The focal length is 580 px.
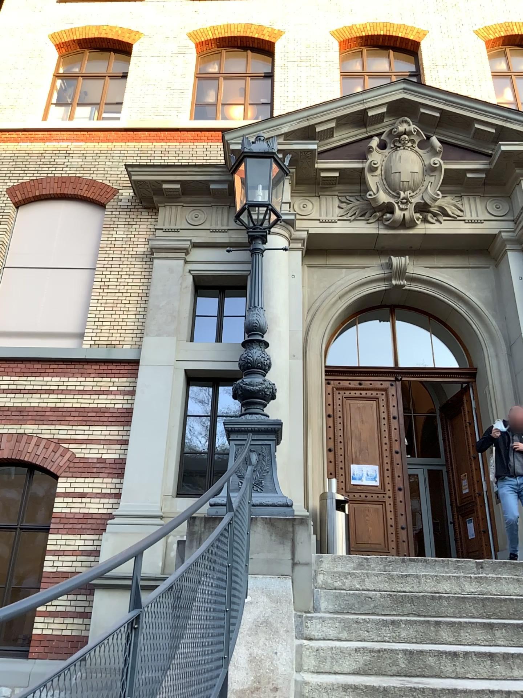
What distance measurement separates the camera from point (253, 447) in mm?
4438

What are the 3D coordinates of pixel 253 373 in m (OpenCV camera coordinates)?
(-0.06, 0.26, 4.77)

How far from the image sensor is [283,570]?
3.90m

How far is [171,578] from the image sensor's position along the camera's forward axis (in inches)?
81.7

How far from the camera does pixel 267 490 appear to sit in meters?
4.39

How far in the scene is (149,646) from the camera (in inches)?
70.9

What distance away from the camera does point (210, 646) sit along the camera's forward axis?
7.72ft

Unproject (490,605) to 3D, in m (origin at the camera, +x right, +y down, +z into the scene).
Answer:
(1.50, 1.72, 3.79)

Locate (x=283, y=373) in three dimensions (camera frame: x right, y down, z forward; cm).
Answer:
(20, 27, 495)

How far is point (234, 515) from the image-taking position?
111 inches

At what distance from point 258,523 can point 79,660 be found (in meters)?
2.57

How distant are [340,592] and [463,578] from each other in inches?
38.6

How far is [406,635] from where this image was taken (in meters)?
3.36

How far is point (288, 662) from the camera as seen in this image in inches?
119
